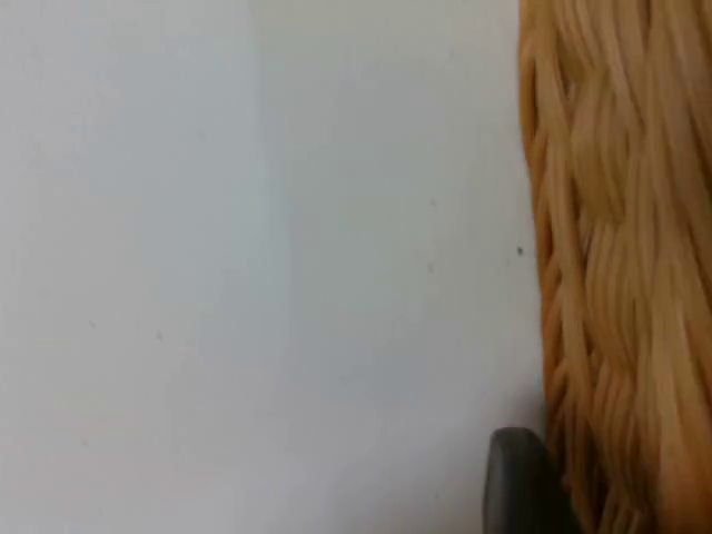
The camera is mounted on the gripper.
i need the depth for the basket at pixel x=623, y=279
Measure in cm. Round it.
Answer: 11 cm
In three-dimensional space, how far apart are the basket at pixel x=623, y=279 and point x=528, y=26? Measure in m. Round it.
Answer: 0.05 m
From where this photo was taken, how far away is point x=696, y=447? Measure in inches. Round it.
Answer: 4 in
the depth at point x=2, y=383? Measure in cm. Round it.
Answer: 12 cm
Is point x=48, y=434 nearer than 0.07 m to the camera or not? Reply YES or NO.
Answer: NO
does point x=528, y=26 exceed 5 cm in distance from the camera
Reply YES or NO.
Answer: YES
